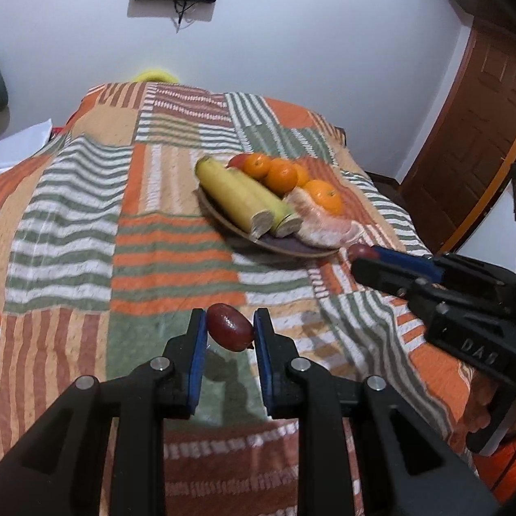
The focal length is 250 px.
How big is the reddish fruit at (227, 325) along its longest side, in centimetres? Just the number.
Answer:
2.7
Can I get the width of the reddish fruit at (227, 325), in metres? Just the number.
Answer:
0.018
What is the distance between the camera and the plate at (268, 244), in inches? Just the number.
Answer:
9.3
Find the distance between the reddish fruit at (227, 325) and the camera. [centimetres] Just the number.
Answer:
11.5
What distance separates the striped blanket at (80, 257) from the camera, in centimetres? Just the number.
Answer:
20.2
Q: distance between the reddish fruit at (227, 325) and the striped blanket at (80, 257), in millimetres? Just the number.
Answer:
166
